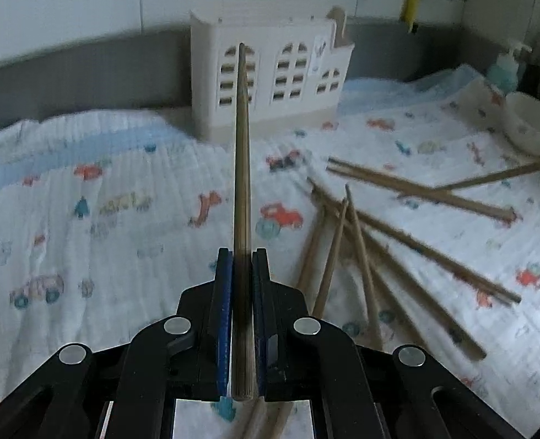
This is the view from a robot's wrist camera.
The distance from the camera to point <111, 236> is 27.2 cm.
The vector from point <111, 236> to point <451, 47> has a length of 70.3 cm.
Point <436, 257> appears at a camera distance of 28.5 cm.
